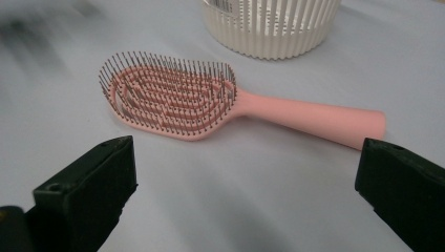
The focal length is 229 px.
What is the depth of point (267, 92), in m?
0.213
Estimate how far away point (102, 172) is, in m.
0.067
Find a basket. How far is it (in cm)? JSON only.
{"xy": [272, 26], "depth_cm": 20.1}
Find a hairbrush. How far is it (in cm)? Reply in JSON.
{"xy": [173, 97], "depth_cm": 20.2}
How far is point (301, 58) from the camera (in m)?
0.236
